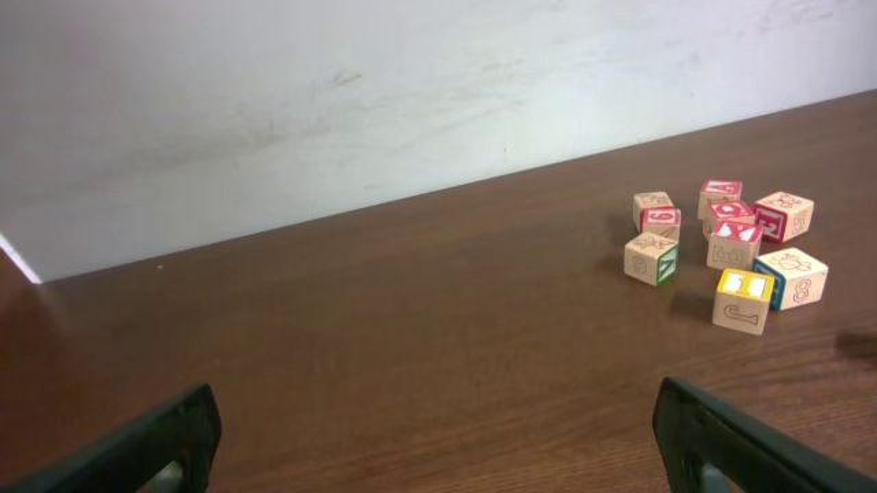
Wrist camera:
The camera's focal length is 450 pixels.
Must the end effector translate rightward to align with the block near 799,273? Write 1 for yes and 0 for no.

1

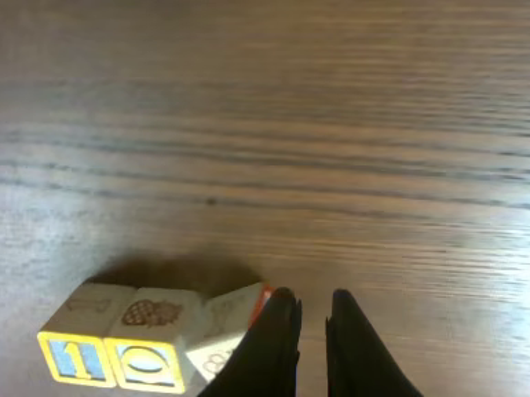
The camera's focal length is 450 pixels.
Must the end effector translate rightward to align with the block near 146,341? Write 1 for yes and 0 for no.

0

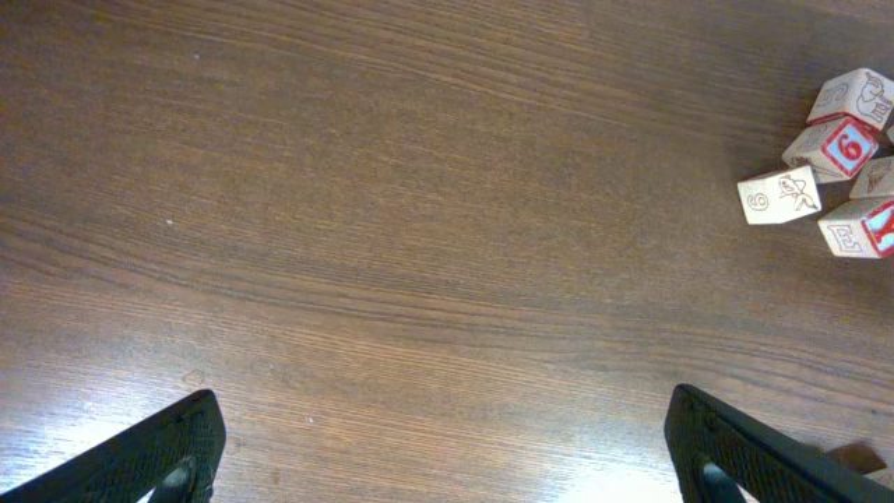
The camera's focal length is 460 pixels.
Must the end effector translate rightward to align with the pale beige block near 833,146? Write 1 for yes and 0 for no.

1

